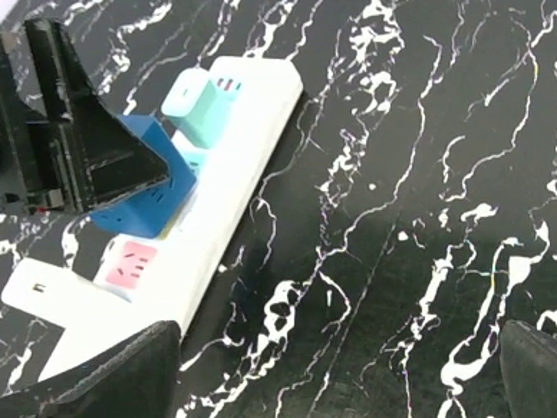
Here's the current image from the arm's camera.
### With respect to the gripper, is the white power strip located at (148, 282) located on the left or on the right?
left

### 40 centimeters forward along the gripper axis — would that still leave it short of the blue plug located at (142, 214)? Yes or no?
No

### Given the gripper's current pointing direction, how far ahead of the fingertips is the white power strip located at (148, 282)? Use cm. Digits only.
16.4

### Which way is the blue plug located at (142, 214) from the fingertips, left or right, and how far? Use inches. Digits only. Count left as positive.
5.2

